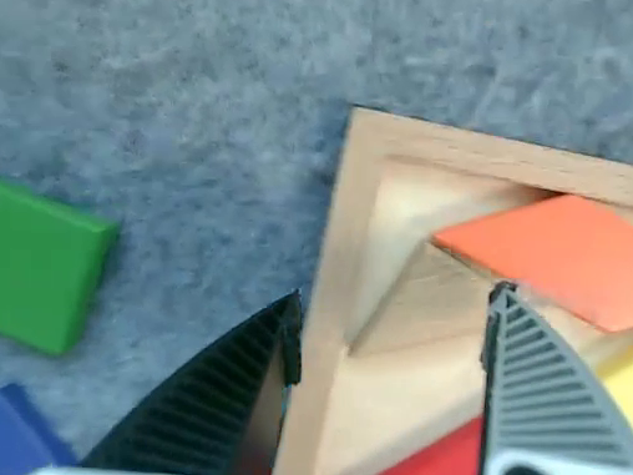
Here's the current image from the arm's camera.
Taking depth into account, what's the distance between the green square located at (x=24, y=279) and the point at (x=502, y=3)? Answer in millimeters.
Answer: The straight-line distance between the green square located at (x=24, y=279) and the point at (x=502, y=3) is 136 millimeters.
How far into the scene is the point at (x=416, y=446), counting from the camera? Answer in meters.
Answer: The estimated depth of the point at (x=416, y=446) from the camera is 0.145 meters.
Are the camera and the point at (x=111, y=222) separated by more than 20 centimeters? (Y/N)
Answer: N
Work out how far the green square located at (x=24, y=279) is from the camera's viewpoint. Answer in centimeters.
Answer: In camera coordinates, the green square located at (x=24, y=279) has a depth of 14.0 centimeters.
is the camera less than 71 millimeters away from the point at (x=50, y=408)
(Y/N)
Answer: N
